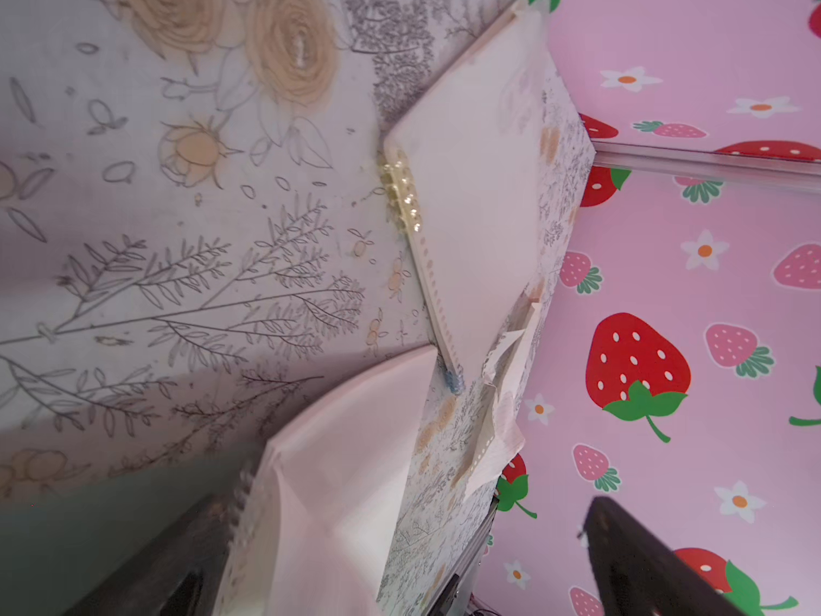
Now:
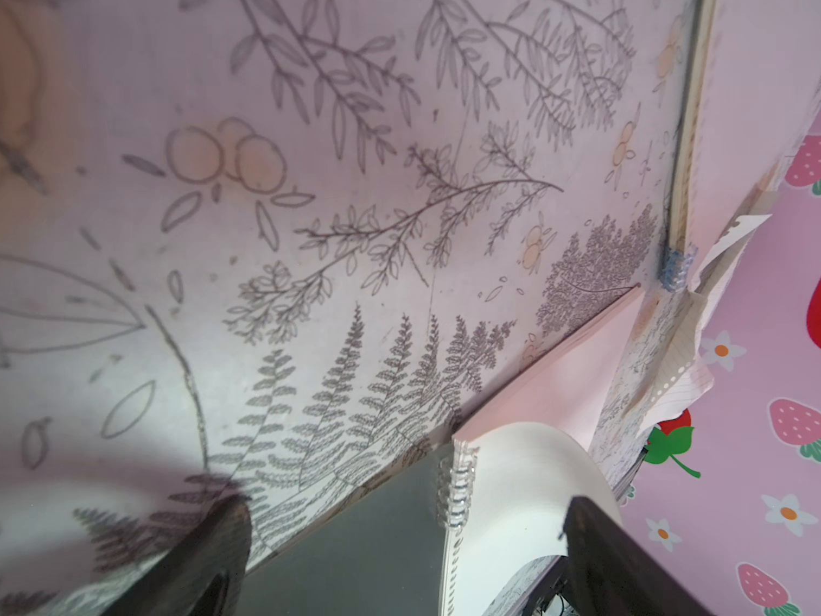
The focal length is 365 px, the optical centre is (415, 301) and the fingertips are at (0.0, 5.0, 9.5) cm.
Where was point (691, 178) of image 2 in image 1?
[443, 330]
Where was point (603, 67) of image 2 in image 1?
[337, 306]
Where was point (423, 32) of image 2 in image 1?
[173, 353]
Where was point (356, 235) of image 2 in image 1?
[130, 471]
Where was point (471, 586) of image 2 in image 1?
out of view
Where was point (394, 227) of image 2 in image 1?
[165, 454]
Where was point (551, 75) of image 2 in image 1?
[290, 328]
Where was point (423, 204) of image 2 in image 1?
[189, 432]
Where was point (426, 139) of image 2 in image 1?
[186, 399]
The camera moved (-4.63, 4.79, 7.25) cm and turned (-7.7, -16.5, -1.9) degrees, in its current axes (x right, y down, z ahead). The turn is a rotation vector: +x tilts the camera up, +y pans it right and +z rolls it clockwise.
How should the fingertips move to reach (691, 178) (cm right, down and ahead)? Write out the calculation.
In image 1: (443, 330)
Lens distortion: small
Without the rotation = (443, 330) rotated by (7.7, 16.5, 1.9) degrees = (554, 284)
Shift in x = 554 - 691 = -137 px
Pixels from centre = 554 - 415 = 139 px
Depth = (focal length * move right - pixels from centre * move ahead) / shift = (365 * (-4.63) - 139 * 7.25) / (-137) = (-1689.95 - 1007.75) / (-137) = -2697.7 / (-137) = 19.7 cm
Right of the camera ~ 15.0 cm
Down from the camera ~ -6.3 cm
From the fingertips = (right, down, depth) - fingertips = (15.0, -6.3, 19.7) - (0.0, 5.0, 9.5) = (15.0, -11.3, 10.2) cm
Would the fingertips close on that exact spot? no
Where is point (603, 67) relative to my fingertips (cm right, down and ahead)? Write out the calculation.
In image 1: (337, 306)
Lens distortion: small
Without the rotation = (337, 306) rotated by (7.7, 16.5, 1.9) degrees = (444, 256)
Shift in y = 256 - 67 = 189 px
Pixels from centre = 256 - 301 = -45 px
Depth = (focal length * move down - pixels from centre * move ahead) / shift = (365 * 4.79 - (-45) * 7.25) / 189 = (1748.35 - (-326.25)) / 189 = 2074.6 / 189 = 11.0 cm
Right of the camera ~ 5.7 cm
Down from the camera ~ -6.6 cm
From the fingertips = (right, down, depth) - fingertips = (5.7, -6.6, 11.0) - (0.0, 5.0, 9.5) = (5.7, -11.6, 1.5) cm
Would the fingertips close on that exact spot? no
